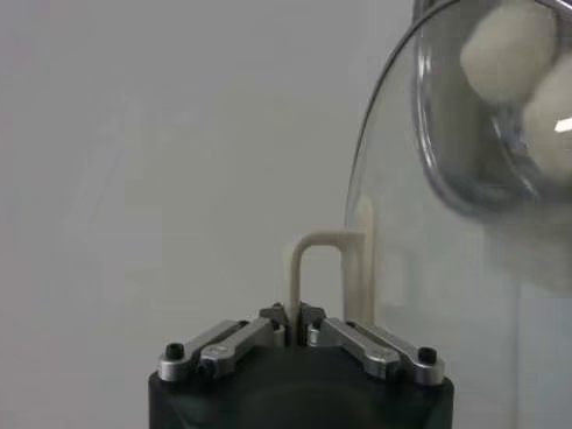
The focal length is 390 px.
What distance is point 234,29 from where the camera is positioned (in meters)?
0.57

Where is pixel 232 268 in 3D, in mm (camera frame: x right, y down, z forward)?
(-79, 79, 559)

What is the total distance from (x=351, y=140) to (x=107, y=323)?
454mm

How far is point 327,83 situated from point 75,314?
20.35 inches

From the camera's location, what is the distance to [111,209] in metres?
0.58

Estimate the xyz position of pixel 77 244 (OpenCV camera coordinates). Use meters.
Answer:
(-0.326, 0.046, 0.586)

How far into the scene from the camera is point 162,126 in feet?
1.90

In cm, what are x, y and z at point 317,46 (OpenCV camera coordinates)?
(4.5, -24.1, 55.7)

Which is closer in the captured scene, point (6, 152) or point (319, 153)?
point (319, 153)

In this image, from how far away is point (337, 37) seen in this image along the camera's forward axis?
556mm

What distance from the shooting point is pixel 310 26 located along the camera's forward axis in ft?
1.83

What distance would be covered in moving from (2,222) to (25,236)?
45mm

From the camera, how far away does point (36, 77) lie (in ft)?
2.00

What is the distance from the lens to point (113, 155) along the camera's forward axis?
1.928 feet

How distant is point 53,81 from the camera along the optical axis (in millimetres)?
605

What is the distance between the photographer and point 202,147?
57.1 centimetres

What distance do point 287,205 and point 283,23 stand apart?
263 millimetres

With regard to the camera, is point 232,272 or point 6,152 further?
point 6,152

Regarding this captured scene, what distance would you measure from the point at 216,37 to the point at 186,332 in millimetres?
443

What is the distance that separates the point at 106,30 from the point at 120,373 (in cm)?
53.3
